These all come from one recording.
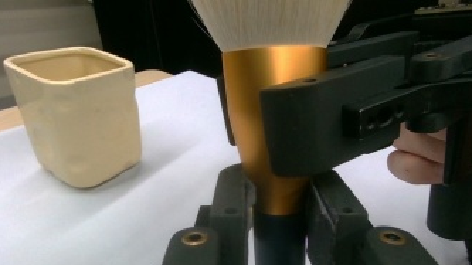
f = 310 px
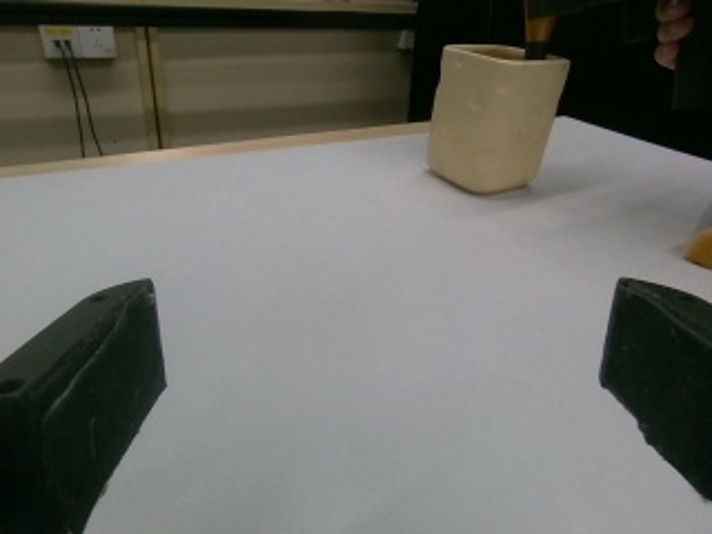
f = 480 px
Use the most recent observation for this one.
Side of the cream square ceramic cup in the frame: right.
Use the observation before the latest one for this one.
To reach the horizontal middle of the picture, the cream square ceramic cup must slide right.
